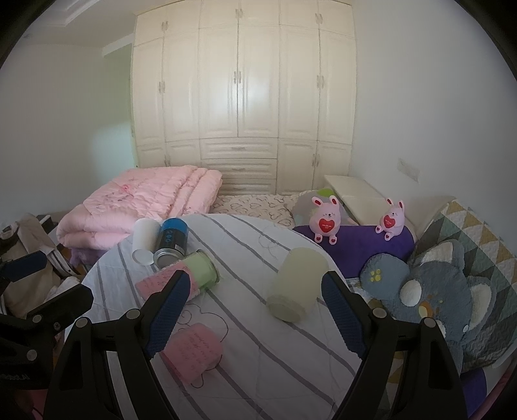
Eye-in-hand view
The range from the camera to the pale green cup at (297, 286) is 26.6 centimeters.
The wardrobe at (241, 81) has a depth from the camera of 156.8 centimeters.
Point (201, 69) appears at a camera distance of 148.9 centimeters.
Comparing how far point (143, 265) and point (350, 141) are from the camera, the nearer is point (143, 265).
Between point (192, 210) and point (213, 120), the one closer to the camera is point (192, 210).
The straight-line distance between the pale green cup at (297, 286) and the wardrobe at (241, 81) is 194.7 centimeters.
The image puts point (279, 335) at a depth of 25.5 centimeters.
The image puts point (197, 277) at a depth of 29.6 centimeters.
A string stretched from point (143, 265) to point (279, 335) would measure 30.7 centimeters.
